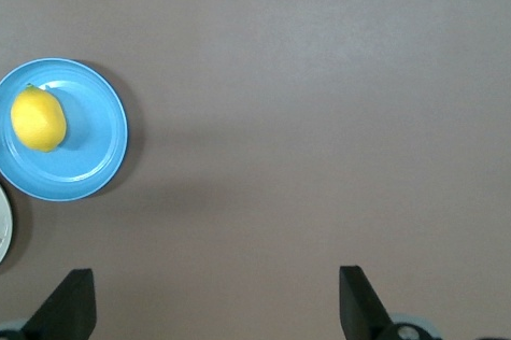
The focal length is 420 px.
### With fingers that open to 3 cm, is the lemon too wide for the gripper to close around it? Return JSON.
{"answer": true}

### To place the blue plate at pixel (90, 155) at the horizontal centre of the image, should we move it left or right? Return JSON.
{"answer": "right"}

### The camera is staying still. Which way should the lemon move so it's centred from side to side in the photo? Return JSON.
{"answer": "right"}

